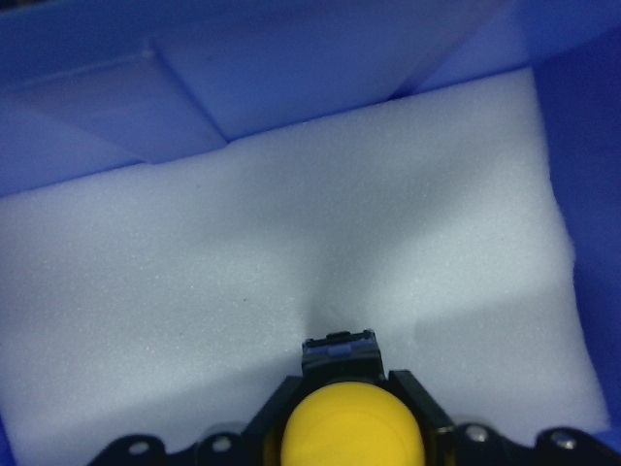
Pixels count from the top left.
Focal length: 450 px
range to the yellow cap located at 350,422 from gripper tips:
4 centimetres
